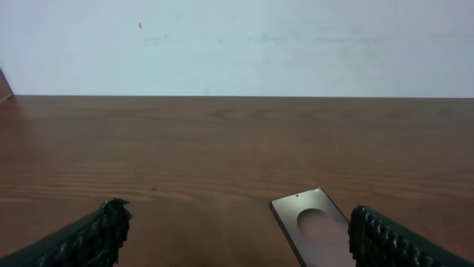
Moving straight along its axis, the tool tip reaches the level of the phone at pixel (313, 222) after 13.9 centimetres.
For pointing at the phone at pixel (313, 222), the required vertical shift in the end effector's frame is down.
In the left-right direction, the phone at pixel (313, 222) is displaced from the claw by 8.9 centimetres right.
